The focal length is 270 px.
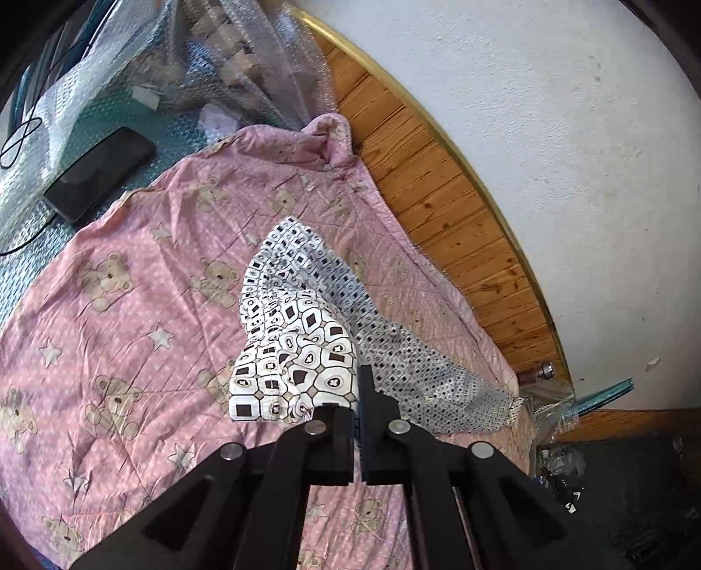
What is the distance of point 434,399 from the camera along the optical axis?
1.524 ft

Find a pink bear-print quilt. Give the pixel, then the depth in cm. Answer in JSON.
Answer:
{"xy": [131, 285], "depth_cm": 20.4}

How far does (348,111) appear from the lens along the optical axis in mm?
435

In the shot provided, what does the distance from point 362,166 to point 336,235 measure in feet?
0.597

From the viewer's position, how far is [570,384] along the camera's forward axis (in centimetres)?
87.0

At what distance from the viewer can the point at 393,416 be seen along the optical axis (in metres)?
0.087

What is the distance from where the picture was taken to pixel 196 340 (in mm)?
242

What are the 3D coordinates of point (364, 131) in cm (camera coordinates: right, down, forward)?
(2.5, -33.8, 46.0)

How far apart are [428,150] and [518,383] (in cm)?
81.7

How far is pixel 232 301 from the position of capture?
0.939 ft

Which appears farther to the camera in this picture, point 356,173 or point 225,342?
point 356,173

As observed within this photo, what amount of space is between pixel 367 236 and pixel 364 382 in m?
0.435

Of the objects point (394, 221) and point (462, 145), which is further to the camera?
point (394, 221)

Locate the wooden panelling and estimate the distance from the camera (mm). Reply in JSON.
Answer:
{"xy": [438, 184], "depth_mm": 506}

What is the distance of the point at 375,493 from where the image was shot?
311 millimetres

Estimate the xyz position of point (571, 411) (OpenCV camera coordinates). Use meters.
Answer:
(1.080, 0.542, 0.911)

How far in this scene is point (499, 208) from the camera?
1.652ft

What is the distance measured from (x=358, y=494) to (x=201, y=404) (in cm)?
23.1

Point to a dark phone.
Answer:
(101, 171)

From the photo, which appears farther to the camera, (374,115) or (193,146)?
(374,115)
